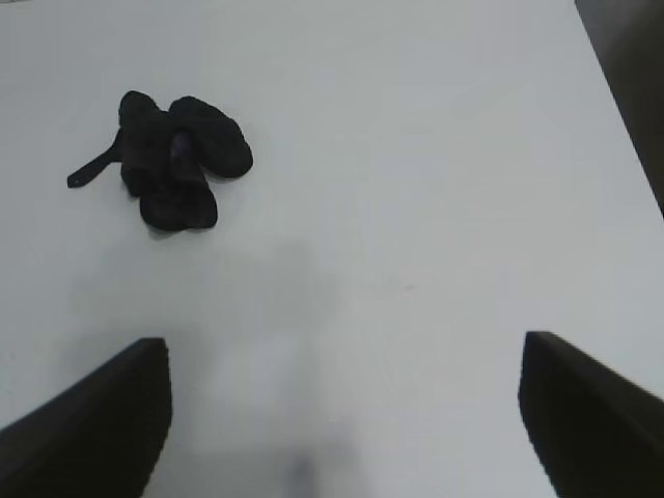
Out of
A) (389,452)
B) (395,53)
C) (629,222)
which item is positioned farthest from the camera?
(395,53)

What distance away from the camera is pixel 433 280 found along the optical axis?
38.0 centimetres

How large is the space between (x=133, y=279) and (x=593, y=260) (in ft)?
1.096

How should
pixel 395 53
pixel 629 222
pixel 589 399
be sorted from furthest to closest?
pixel 395 53
pixel 629 222
pixel 589 399

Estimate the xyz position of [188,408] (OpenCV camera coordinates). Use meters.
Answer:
(-0.095, 0.110, 0.344)

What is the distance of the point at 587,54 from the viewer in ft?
1.618

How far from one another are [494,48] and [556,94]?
0.080m

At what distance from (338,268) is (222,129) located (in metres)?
0.149

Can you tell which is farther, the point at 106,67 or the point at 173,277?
the point at 106,67

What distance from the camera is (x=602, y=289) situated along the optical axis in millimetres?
368

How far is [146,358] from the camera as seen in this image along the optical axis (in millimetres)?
107

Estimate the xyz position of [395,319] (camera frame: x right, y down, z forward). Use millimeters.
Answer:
(42, 56, 366)

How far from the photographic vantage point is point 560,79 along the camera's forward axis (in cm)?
47.9

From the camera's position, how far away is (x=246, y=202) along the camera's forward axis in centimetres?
42.3

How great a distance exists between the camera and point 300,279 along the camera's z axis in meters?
0.389

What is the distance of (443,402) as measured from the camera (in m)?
0.335

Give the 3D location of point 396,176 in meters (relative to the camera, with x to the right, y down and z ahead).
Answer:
(0.050, -0.049, 0.434)

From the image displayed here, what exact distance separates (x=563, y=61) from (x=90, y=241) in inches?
17.26

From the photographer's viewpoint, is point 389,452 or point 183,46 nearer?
point 389,452

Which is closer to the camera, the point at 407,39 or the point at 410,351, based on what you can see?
the point at 410,351

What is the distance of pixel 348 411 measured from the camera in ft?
1.102

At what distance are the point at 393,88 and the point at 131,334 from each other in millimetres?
305

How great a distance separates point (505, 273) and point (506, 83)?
0.644 ft
